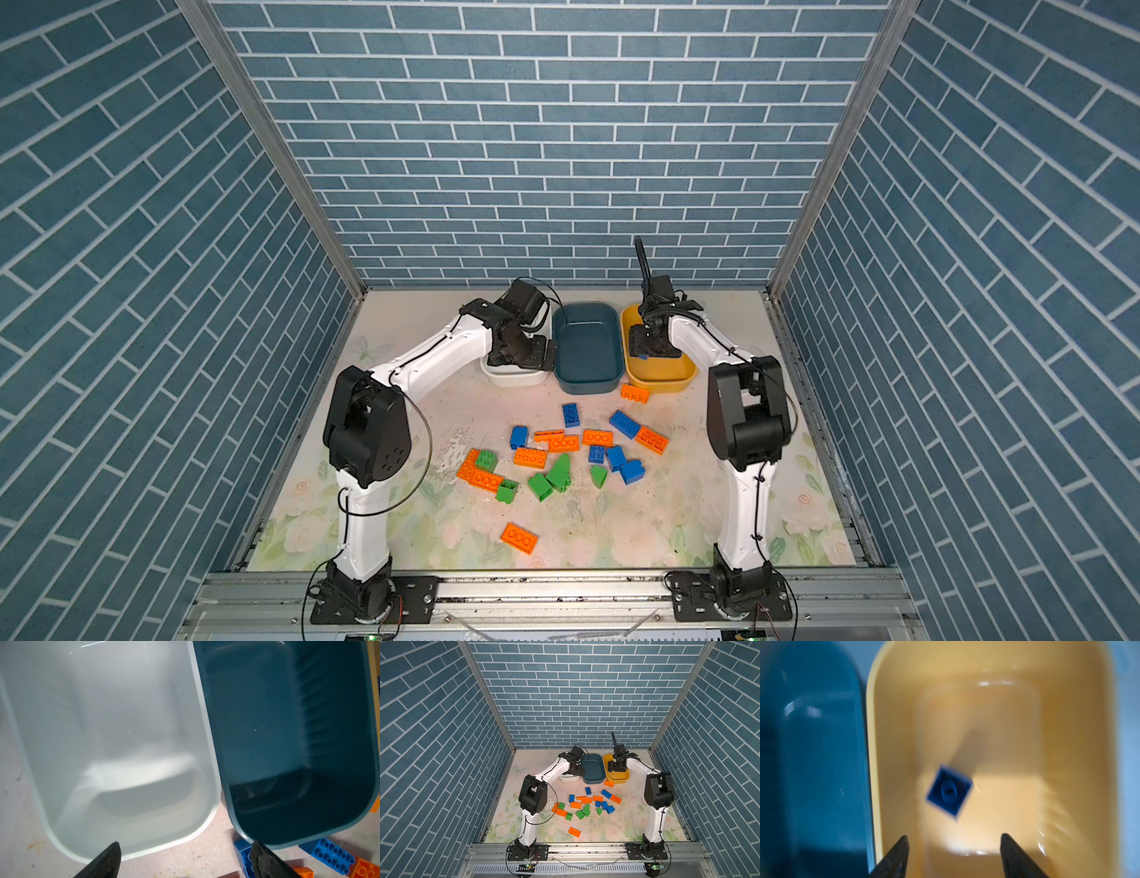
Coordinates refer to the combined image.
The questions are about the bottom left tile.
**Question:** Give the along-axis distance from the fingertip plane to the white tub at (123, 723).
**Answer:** Approximately 12.5 cm.

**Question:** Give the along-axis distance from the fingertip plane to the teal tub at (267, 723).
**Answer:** Approximately 13.5 cm.

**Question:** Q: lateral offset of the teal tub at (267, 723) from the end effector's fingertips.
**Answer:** Approximately 12.1 cm right.

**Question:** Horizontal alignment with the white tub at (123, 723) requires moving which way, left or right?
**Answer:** left

